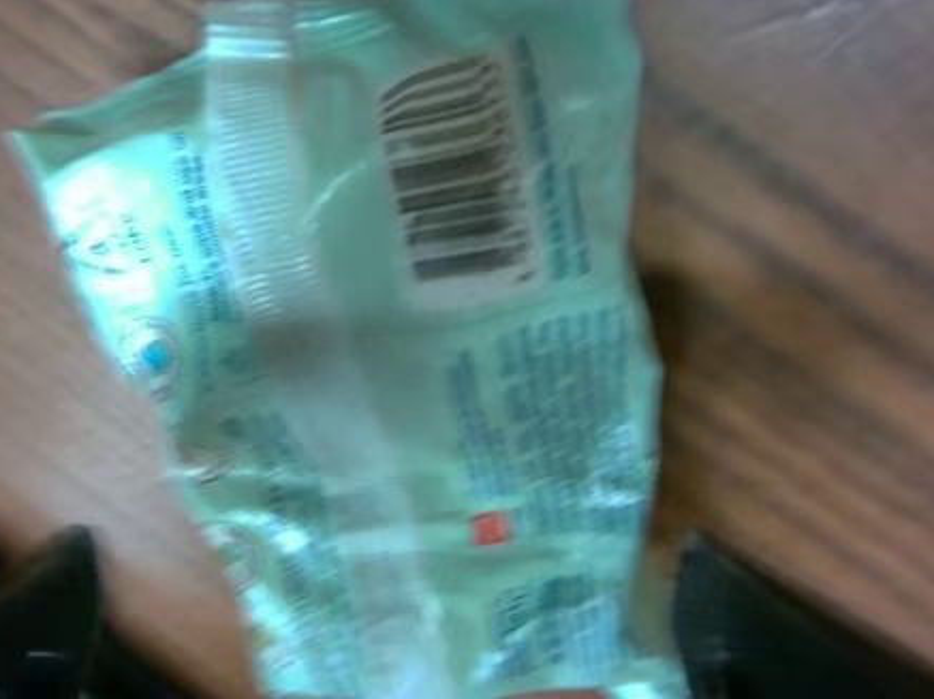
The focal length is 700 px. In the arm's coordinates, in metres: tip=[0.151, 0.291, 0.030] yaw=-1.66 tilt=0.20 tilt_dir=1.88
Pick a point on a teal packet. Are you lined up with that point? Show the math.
Teal packet: at (338, 197)
Where the gripper would land: (388, 536)
Offset right in the picture ≈ -0.007 m
Offset up in the picture ≈ 0.049 m
Picture right, in the arm's axes = (cos(yaw), sin(yaw)) = (cos(-1.66), sin(-1.66)) = (-0.089, -0.996)
Picture up, in the arm's axes = (-sin(yaw), cos(yaw)) = (0.996, -0.089)
Move = offset right * picture right + offset up * picture up = -0.007 * (-0.089, -0.996) + 0.049 * (0.996, -0.089) = (0.049, 0.003) m
New position = tip + move = (0.151, 0.291) + (0.049, 0.003) = (0.200, 0.294) m
Length of the move = sqrt(0.049^2 + 0.003^2) = 0.049 m
Lined up (within 0.02 m)? 0.049 >= 0.02, so no
